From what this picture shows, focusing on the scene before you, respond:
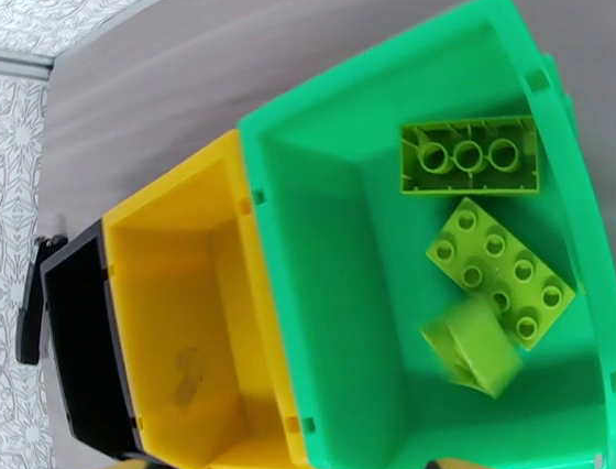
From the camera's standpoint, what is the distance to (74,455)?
1.580 ft

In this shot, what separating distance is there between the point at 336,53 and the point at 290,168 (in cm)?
9.7

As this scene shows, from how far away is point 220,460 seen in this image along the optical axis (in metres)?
0.248

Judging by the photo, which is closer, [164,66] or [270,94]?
[270,94]

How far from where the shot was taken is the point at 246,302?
11.18 inches

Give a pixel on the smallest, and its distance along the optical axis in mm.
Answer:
(473, 349), 160 mm

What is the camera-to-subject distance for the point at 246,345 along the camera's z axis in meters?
0.284

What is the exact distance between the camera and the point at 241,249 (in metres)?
0.287

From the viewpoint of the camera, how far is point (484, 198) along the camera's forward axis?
19.6 centimetres

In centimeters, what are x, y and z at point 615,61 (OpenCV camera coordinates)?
(13.9, -8.0, 16.1)

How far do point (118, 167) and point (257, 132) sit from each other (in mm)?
260

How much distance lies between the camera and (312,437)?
161mm

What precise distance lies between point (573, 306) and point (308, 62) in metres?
0.195

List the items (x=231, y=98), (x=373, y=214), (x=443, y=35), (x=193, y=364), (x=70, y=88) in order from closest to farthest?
(x=443, y=35) → (x=373, y=214) → (x=193, y=364) → (x=231, y=98) → (x=70, y=88)

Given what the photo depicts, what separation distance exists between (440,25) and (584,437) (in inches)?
6.15

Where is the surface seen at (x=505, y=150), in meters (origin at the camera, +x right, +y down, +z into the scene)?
(0.081, -0.035, 0.176)

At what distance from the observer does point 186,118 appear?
1.085ft

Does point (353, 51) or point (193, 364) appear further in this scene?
point (193, 364)
